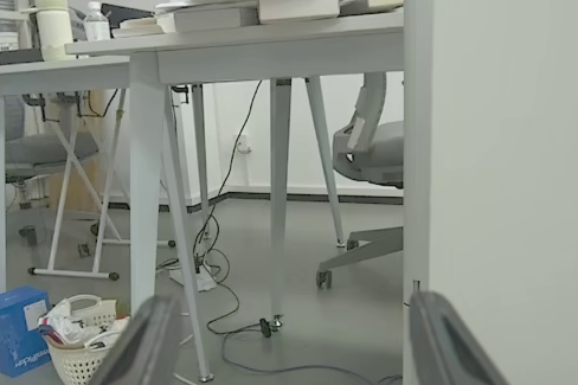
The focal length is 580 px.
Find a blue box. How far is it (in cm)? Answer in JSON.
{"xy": [12, 310], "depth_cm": 143.4}
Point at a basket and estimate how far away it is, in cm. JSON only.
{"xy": [75, 360], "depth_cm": 129.6}
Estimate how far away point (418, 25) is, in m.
0.576
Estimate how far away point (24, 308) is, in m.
1.454
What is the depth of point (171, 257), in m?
2.357
